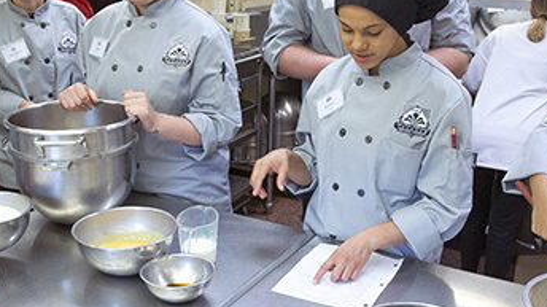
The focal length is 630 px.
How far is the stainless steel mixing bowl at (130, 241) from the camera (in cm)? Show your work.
Edges: (71, 234), (176, 234)
Actual size: about 26.4 cm
Size in pixels = 176 - 71 = 105 px
Distance from the camera = focal length * actual size / size in pixels = 630 * 26.4 / 105 = 158.4 cm
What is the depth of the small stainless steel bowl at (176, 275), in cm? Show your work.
Edges: (138, 273), (214, 273)
Actual size: about 17.0 cm
Size in pixels = 214 - 138 = 76 px
Distance from the camera = focal length * actual size / size in pixels = 630 * 17.0 / 76 = 140.9 cm
